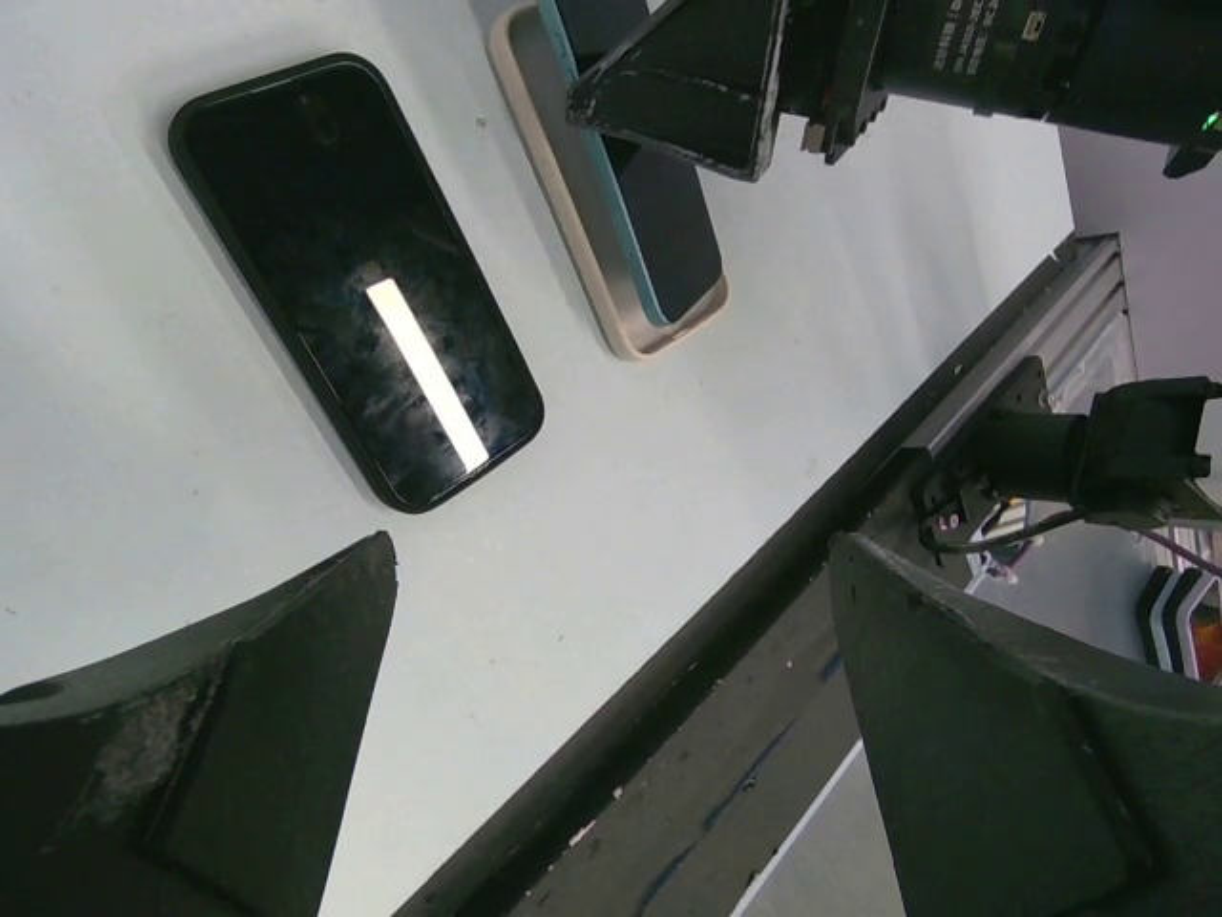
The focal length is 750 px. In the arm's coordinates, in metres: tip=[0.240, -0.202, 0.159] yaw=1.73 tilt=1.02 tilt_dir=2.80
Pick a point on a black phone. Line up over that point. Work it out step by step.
Black phone: at (302, 167)
Where the gripper would land: (359, 504)
Gap right in the image ≈ -0.021 m
Gap up in the image ≈ 0.112 m
Image right, in the arm's axes = (cos(yaw), sin(yaw)) = (cos(1.73), sin(1.73)) = (-0.159, 0.987)
Image up, in the arm's axes = (-sin(yaw), cos(yaw)) = (-0.987, -0.159)
Move = gap right × image right + gap up × image up = -0.021 × (-0.159, 0.987) + 0.112 × (-0.987, -0.159) = (-0.107, -0.039) m
Target = tip + move = (0.240, -0.202) + (-0.107, -0.039) = (0.133, -0.241) m
Distance to move = √((-0.107)² + (-0.039)²) = 0.114 m
Already lined up (within 0.02 m)? 0.114 ≥ 0.02, so no
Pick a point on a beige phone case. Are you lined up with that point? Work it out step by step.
Beige phone case: at (520, 48)
Where the gripper would land: (359, 504)
Gap right in the image ≈ 0.063 m
Gap up in the image ≈ 0.175 m
Image right, in the arm's axes = (cos(yaw), sin(yaw)) = (cos(1.73), sin(1.73)) = (-0.159, 0.987)
Image up, in the arm's axes = (-sin(yaw), cos(yaw)) = (-0.987, -0.159)
Move = gap right × image right + gap up × image up = 0.063 × (-0.159, 0.987) + 0.175 × (-0.987, -0.159) = (-0.183, 0.034) m
Target = tip + move = (0.240, -0.202) + (-0.183, 0.034) = (0.057, -0.168) m
Distance to move = √((-0.183)² + 0.034²) = 0.186 m
Lined up (within 0.02 m)? 0.186 ≥ 0.02, so no
